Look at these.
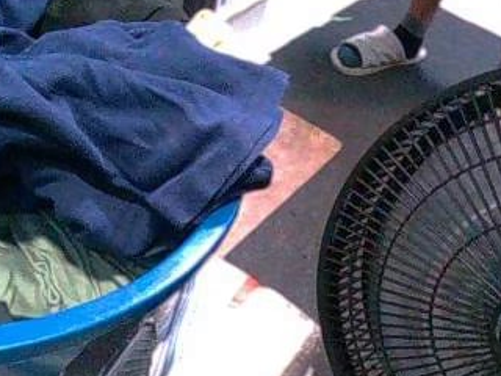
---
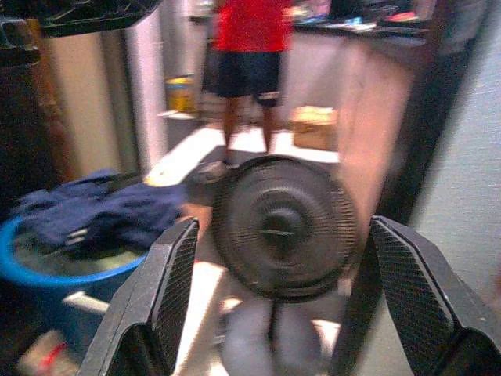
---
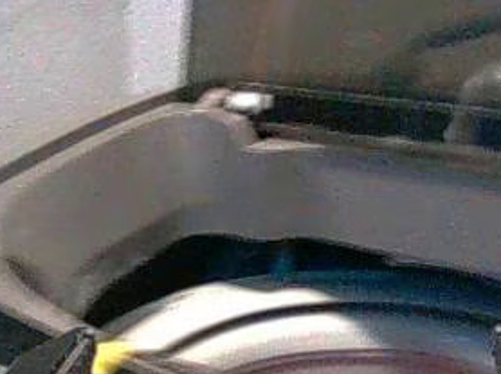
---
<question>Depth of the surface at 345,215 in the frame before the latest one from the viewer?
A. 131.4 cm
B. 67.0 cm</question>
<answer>B</answer>
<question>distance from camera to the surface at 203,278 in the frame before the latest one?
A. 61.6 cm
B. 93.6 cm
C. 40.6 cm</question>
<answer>B</answer>
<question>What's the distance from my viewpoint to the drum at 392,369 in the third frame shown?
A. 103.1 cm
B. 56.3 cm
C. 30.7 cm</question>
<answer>B</answer>
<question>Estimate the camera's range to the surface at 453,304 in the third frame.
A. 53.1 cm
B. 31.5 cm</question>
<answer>A</answer>
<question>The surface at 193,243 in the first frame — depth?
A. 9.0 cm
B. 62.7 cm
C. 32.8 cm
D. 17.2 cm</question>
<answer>C</answer>
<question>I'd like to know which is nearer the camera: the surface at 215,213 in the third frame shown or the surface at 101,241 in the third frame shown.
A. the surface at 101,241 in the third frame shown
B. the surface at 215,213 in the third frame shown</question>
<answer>A</answer>
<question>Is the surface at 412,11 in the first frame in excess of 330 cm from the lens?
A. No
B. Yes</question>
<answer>A</answer>
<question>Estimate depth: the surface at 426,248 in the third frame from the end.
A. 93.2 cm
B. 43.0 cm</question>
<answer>B</answer>
